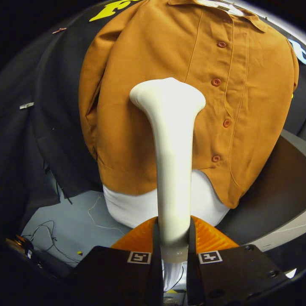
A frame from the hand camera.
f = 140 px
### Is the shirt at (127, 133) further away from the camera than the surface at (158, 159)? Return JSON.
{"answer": true}

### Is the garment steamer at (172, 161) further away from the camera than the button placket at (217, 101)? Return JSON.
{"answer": false}

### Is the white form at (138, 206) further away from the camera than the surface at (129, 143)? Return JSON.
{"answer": true}

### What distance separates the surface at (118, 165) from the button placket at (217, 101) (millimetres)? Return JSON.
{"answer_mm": 235}

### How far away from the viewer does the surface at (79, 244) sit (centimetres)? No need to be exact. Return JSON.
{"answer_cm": 81}

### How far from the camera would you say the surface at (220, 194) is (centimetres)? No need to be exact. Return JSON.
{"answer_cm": 28}

